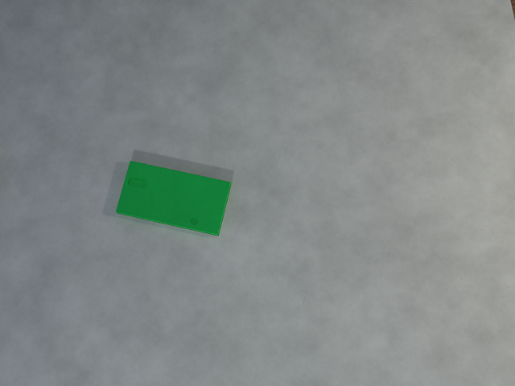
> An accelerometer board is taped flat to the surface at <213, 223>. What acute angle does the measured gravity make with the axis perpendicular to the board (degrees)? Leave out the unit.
0
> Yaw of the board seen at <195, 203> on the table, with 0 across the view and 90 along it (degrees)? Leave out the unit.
13
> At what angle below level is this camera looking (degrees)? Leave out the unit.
77
